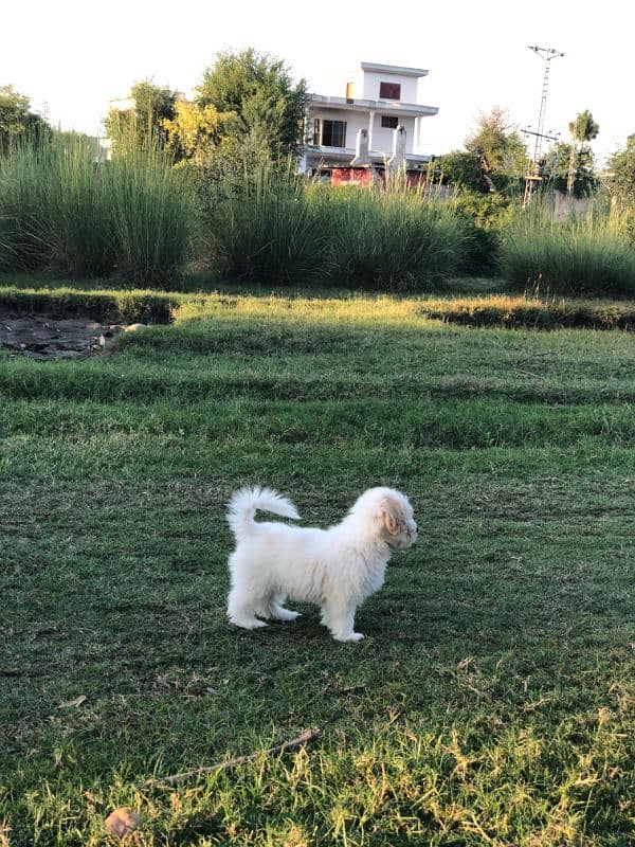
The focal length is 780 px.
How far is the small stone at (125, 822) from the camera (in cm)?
211.7
